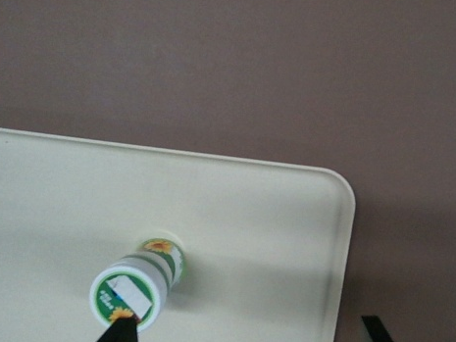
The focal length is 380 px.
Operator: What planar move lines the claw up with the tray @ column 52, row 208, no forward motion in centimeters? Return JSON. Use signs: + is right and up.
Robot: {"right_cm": -20.3, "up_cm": 0.9}
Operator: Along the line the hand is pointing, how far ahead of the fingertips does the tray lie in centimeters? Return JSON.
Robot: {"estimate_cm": 20.5}
